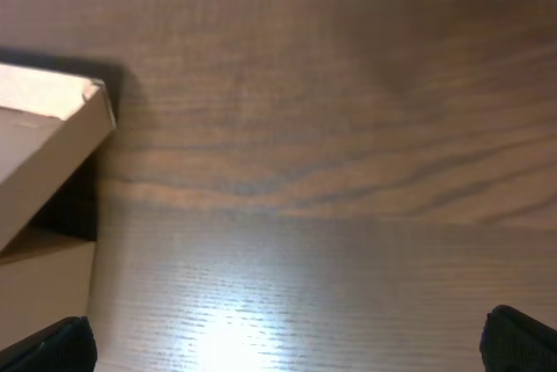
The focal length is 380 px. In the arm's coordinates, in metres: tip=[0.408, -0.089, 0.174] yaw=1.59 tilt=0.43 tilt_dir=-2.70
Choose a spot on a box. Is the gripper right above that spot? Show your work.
Box: at (8, 123)
Where the gripper would land: (322, 245)
Offset right in the picture: about -0.260 m
Offset up in the picture: about 0.095 m
Picture right, in the arm's axes = (cos(yaw), sin(yaw)) = (cos(1.59), sin(1.59)) = (-0.019, 1.000)
Picture up, in the arm's axes = (-sin(yaw), cos(yaw)) = (-1.000, -0.019)
Move = offset right * picture right + offset up * picture up = -0.260 * (-0.019, 1.000) + 0.095 * (-1.000, -0.019) = (-0.090, -0.262) m
Target = tip + move = (0.408, -0.089) + (-0.090, -0.262) = (0.318, -0.351) m
Distance to move = sqrt((-0.090)^2 + (-0.262)^2) = 0.277 m
Lined up (within 0.02 m)? 0.277 >= 0.02, so no
